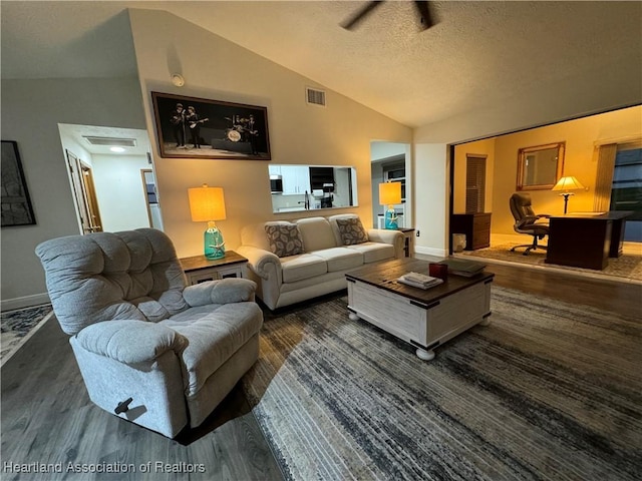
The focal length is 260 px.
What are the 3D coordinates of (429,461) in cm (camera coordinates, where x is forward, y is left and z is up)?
(114, -48, -97)

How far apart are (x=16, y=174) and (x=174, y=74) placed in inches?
89.2

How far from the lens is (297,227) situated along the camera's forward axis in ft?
10.9

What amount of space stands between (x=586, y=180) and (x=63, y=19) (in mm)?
7991

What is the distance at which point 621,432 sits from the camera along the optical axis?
1218mm

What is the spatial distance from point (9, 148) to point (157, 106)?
1.95m

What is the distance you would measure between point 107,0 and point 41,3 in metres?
0.46

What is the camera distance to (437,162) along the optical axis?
4484 mm

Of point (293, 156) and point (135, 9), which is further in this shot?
point (293, 156)

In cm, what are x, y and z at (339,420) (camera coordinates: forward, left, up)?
(138, -10, -95)

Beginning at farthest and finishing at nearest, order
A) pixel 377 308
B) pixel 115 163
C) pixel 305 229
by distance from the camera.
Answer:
pixel 115 163 > pixel 305 229 > pixel 377 308

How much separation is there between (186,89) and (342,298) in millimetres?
2884

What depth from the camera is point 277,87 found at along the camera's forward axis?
3.38 m

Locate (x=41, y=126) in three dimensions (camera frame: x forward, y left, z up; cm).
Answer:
(308, 330, 135)

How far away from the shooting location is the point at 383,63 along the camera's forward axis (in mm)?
3113

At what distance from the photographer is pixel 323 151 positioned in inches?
152

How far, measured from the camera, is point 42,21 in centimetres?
226

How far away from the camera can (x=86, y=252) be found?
150 cm

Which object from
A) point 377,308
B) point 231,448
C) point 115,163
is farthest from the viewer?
point 115,163

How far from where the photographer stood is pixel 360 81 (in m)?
3.53

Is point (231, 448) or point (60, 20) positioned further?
point (60, 20)

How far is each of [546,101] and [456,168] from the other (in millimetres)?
1984
